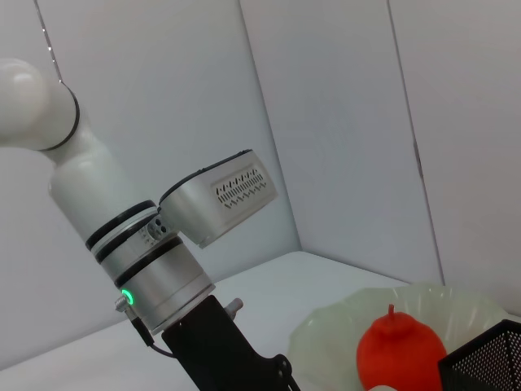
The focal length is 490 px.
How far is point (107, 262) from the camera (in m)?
0.373
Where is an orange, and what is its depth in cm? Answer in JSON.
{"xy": [399, 352], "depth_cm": 46.3}
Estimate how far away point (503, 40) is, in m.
0.470
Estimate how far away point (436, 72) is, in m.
0.553
